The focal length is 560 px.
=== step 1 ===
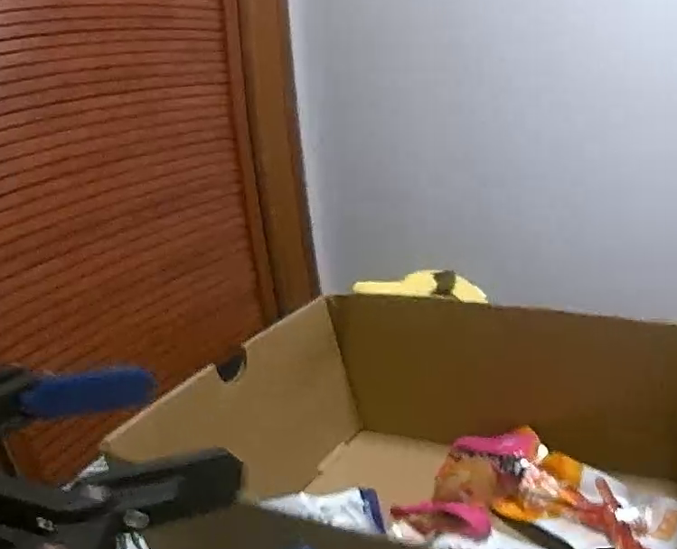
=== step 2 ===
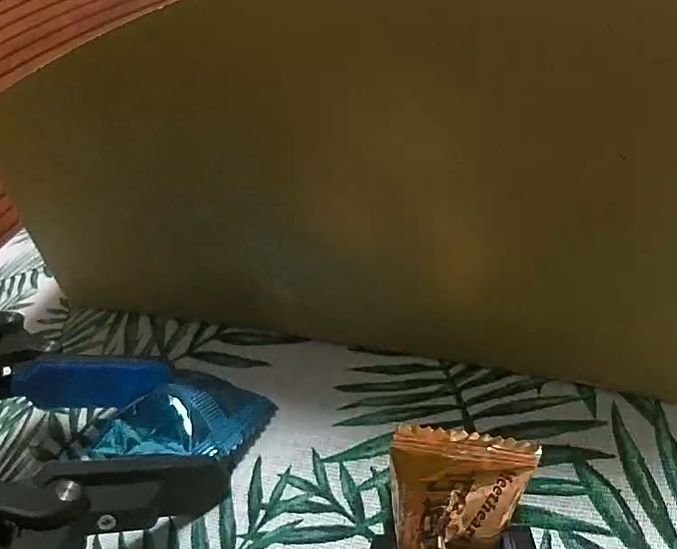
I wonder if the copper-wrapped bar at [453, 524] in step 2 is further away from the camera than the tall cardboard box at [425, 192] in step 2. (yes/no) no
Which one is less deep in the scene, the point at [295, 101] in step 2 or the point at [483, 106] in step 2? the point at [483, 106] in step 2
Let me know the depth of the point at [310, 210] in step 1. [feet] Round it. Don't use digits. eight feet
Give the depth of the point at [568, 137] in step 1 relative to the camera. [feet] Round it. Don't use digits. six feet
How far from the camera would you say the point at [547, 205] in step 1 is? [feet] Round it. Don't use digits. six feet
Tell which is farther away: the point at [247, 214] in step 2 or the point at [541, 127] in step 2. the point at [247, 214] in step 2
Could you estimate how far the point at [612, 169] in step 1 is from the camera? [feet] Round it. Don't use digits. six feet
